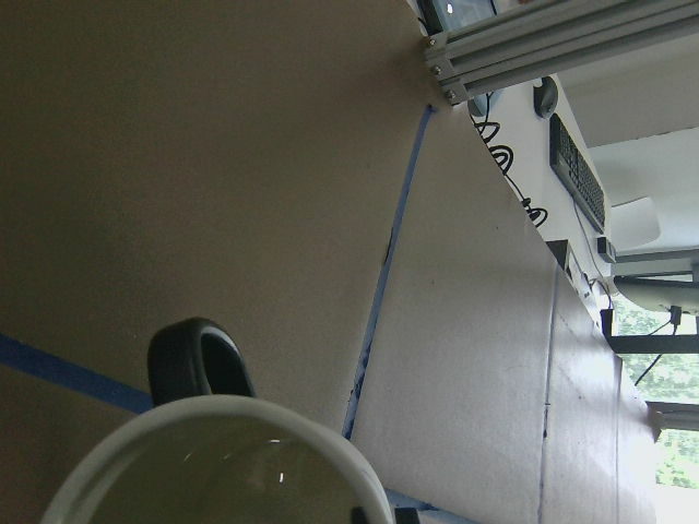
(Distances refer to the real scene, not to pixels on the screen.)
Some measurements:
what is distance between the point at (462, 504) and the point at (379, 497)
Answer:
~328 mm
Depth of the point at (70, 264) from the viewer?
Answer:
~215 mm
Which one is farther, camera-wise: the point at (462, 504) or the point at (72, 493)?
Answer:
the point at (462, 504)
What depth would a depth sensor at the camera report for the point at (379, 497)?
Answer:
~134 mm
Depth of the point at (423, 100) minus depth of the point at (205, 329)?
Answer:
~274 mm
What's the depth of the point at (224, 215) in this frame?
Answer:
~276 mm
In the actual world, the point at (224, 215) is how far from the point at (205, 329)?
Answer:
~119 mm
